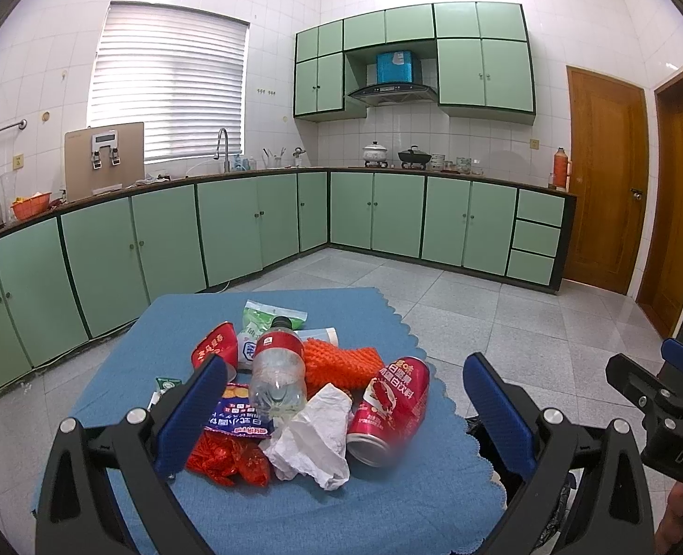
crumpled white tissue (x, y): 314,439
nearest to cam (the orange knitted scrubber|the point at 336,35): The orange knitted scrubber.
